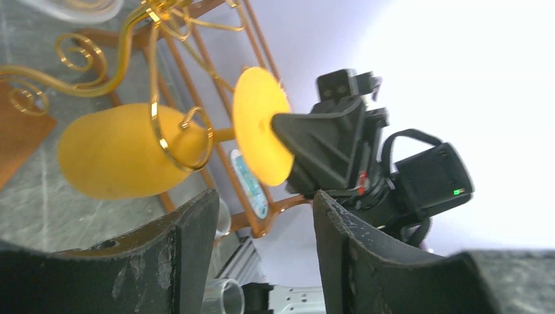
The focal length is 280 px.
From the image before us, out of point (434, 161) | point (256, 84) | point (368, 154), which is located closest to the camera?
point (256, 84)

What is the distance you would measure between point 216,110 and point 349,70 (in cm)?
42.1

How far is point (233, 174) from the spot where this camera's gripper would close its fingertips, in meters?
0.424

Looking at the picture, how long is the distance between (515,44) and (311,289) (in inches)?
26.85

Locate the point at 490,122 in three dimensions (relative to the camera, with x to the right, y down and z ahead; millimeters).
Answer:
(499, -86, 652)

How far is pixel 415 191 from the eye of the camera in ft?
0.945

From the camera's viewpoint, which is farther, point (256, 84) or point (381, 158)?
point (381, 158)

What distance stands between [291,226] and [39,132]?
61.8cm

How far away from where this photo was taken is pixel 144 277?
65 mm

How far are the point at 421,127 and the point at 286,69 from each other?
0.368 meters

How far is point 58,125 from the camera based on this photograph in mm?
432

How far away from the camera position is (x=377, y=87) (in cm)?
31.7

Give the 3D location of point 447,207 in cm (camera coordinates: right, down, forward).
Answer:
(17.7, 5.0, 29.0)

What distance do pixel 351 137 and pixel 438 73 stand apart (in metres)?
0.549

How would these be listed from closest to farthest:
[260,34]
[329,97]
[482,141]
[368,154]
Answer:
[368,154], [329,97], [260,34], [482,141]

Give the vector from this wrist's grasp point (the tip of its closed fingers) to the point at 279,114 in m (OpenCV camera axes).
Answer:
(0.008, -0.047, 0.040)

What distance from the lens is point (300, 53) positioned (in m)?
0.717

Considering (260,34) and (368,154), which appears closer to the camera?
(368,154)

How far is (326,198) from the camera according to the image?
123mm

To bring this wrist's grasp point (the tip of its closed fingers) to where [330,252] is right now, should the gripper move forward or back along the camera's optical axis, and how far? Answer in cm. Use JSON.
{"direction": "back", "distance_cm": 5.2}

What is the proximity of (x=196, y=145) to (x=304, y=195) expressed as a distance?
119 mm

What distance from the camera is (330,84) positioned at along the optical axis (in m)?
0.311

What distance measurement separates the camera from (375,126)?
264 mm

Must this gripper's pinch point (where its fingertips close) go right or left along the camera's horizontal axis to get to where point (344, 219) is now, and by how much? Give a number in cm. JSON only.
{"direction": "right", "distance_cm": 3.0}

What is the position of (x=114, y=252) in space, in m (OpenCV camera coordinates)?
(-0.037, 0.022, 0.064)

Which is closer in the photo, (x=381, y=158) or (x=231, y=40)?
(x=381, y=158)

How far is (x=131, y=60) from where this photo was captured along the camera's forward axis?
0.627 metres
